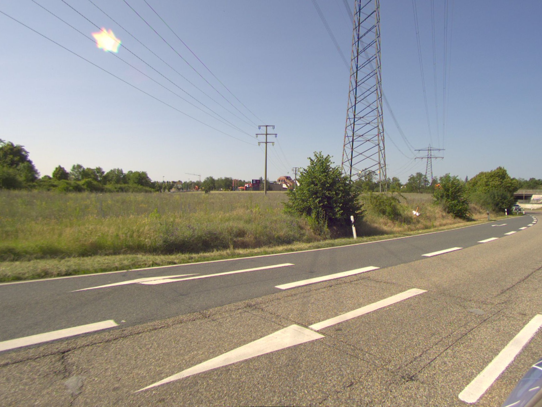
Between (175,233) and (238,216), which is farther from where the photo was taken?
(238,216)

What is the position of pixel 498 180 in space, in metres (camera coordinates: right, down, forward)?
(42.22, -4.07, 62.00)

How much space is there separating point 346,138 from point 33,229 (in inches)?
1820

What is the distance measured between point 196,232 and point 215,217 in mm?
3036

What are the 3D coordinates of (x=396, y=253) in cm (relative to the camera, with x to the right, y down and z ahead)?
(386, 148, 1029)

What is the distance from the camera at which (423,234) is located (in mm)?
17524

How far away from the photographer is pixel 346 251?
35.3ft

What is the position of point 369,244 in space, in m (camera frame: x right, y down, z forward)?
(3.80, 1.51, 12.98)

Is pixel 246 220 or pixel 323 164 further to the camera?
pixel 323 164

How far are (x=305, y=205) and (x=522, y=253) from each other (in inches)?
357

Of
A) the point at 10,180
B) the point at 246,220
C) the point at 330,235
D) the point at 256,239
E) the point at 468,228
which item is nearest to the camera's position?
the point at 256,239

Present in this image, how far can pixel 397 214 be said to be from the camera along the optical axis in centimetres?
2498

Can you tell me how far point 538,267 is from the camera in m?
8.22

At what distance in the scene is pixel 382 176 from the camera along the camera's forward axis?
49679 mm

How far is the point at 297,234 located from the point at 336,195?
3387mm

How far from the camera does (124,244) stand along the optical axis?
10.0m

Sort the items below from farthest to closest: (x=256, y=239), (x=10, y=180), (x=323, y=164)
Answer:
1. (x=10, y=180)
2. (x=323, y=164)
3. (x=256, y=239)

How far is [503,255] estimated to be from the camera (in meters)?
9.87

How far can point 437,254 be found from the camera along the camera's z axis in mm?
10135

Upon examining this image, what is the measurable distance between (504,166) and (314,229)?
207ft

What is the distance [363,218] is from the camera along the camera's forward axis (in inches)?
761

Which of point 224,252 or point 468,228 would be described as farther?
point 468,228

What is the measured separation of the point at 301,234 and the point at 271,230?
1.77 meters
